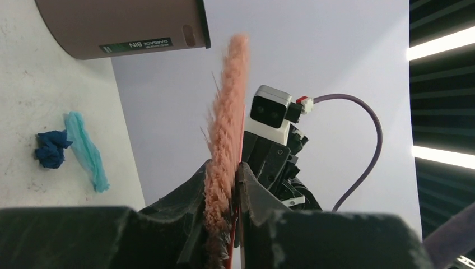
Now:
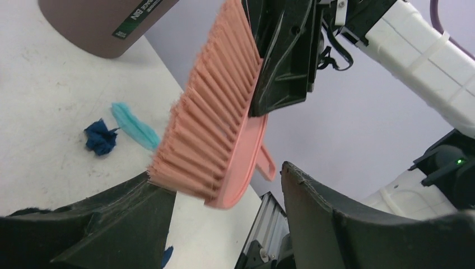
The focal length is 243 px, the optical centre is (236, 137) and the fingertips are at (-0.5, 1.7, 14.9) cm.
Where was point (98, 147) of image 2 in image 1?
[50, 159]
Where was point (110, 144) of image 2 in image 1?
[60, 158]
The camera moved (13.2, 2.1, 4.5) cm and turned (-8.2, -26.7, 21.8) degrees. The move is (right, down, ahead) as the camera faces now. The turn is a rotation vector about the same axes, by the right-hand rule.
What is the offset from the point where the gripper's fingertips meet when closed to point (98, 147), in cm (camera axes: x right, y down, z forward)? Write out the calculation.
Same point in image 1: (50, 159)
Lens distortion: small
Without the rotation = (50, 159) rotated by (8.2, 26.7, -21.8) degrees = (200, 159)
Parallax in x = 200 − 98 = 102 px
Pixels from centre = 200 − 236 = -36 px
Depth = (focal length × move right − pixels from centre × move ahead) ÷ parallax = (243 × 13.2 − (-36) × 4.5) ÷ 102 = (3207.6 − (-162)) ÷ 102 = 3369.6 ÷ 102 = 33.0 cm
Right of the camera ≈ -18.9 cm
Down from the camera ≈ 1.3 cm
From the fingertips = (right, down, depth) − fingertips = (-18.9, 1.3, 33.0) − (-0.5, 1.7, 14.9) = (-18.4, -0.4, 18.1) cm
Between the fingers? no
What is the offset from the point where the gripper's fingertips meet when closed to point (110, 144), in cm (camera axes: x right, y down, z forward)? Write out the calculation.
Same point in image 1: (60, 158)
Lens distortion: small
Without the rotation = (60, 158) rotated by (8.2, 26.7, -21.8) degrees = (206, 156)
Parallax in x = 206 − 110 = 96 px
Pixels from centre = 206 − 236 = -30 px
Depth = (focal length × move right − pixels from centre × move ahead) ÷ parallax = (243 × 13.2 − (-30) × 4.5) ÷ 96 = (3207.6 − (-135)) ÷ 96 = 3342.6 ÷ 96 = 34.8 cm
Right of the camera ≈ -18.2 cm
Down from the camera ≈ 1.0 cm
From the fingertips = (right, down, depth) − fingertips = (-18.2, 1.0, 34.8) − (-0.5, 1.7, 14.9) = (-17.7, -0.7, 19.9) cm
Between the fingers? no
